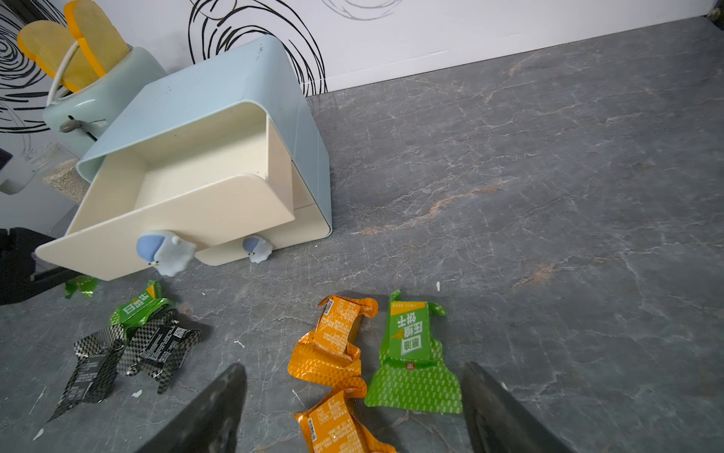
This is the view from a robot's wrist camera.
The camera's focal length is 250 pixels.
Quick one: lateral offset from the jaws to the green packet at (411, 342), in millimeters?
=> About 44 mm to the right.
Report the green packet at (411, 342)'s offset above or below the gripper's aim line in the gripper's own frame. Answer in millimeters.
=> Move 78 mm down.
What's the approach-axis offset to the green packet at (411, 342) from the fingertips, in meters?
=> 0.078 m or so.
